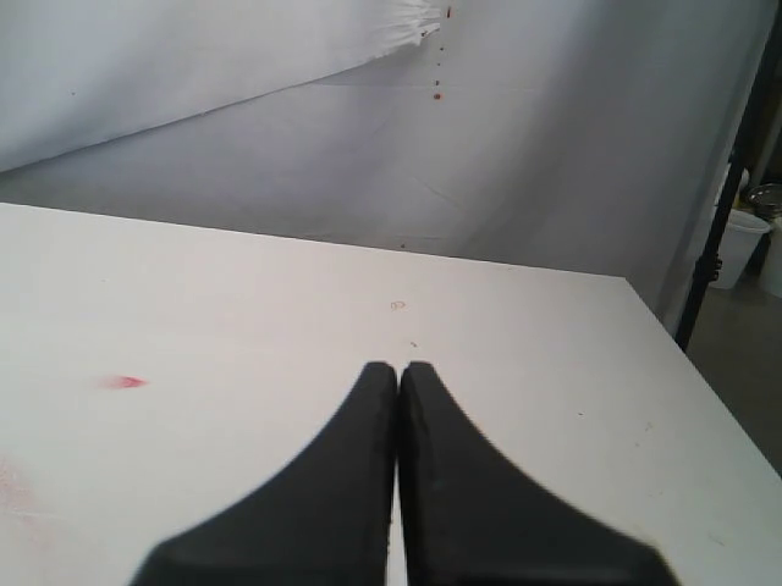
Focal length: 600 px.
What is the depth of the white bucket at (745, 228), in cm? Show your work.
True span ~ 31.4 cm
Edge pixels: (730, 288), (751, 215)
Span in pixels = sqrt((751 - 730)**2 + (288 - 215)**2) = 76 px
Depth = focal length * true span / span in pixels = 600 * 31.4 / 76 = 247.9 cm
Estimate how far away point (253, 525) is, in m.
0.06
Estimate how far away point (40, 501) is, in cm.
34.4
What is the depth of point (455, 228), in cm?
101.9
